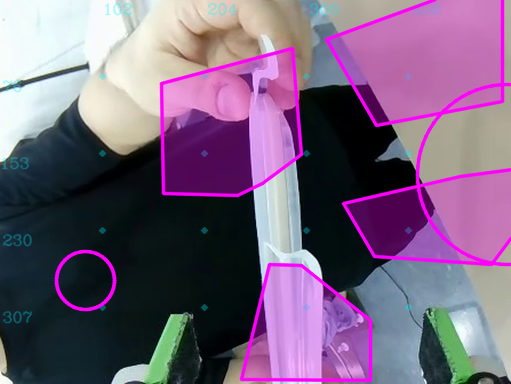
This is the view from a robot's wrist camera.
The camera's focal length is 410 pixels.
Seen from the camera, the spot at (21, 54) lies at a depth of 218 centimeters.
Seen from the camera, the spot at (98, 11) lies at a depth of 136 centimeters.
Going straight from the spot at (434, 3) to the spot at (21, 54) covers 251 centimeters.
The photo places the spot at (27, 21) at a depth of 200 centimeters.
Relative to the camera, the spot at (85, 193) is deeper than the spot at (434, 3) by 10 centimeters.
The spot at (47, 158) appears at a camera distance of 45 centimeters.
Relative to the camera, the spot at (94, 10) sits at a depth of 140 centimeters.
